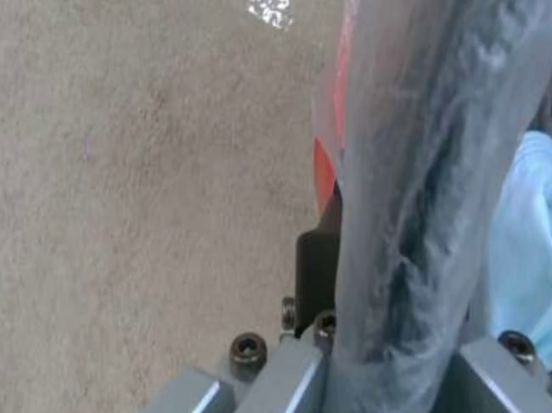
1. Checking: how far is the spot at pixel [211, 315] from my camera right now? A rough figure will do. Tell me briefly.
42 centimeters or so.
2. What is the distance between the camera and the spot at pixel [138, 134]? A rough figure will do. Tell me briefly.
The camera is 44 centimeters from the spot at pixel [138, 134].
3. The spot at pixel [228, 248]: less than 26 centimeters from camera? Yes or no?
no
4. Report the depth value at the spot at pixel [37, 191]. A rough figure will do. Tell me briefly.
Its depth is about 44 centimeters.
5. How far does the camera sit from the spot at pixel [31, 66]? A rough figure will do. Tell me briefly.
I'd say 46 centimeters.
